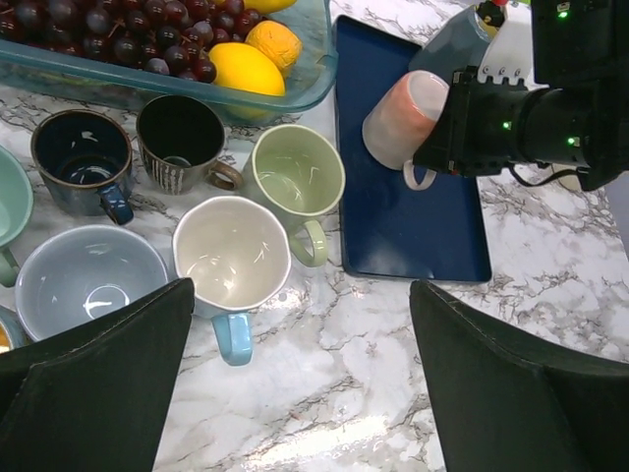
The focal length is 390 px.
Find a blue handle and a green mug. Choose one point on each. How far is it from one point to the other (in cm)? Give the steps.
Blue handle: at (232, 329), depth ≈ 26.3 cm
Green mug: at (293, 172), depth ≈ 40.4 cm
Offset in the image plane ≈ 13.6 cm
Depth offset = 40.4 - 26.3 = 14.1 cm
Distance = sqrt(offset in the image plane^2 + depth offset^2) = sqrt(13.6^2 + 14.1^2) = 19.6 cm
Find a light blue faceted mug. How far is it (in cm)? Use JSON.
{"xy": [230, 243], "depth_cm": 32.2}
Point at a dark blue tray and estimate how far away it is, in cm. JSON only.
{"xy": [403, 233], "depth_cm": 47.1}
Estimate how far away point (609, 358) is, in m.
0.565
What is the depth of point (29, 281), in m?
0.232
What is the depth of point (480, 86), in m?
0.343
